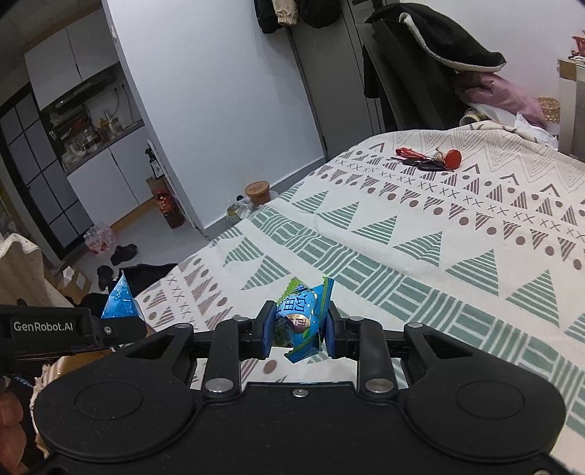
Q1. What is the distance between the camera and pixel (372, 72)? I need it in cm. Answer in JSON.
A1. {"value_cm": 78.7}

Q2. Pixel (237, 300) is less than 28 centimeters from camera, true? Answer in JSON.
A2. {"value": false}

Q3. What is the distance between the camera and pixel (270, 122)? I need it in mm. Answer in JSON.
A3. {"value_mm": 1476}

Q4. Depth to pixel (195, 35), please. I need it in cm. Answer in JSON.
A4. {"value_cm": 102.0}

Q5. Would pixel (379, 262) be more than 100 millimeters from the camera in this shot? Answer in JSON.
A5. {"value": true}

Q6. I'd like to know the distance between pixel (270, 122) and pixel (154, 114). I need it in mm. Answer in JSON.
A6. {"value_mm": 661}

